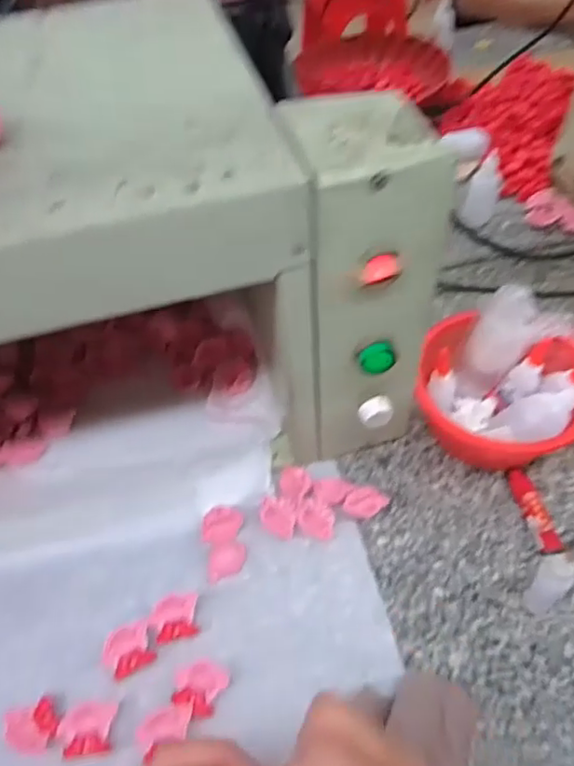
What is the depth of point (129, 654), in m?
0.425
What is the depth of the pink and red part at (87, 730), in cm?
39.8
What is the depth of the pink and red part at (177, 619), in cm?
44.4
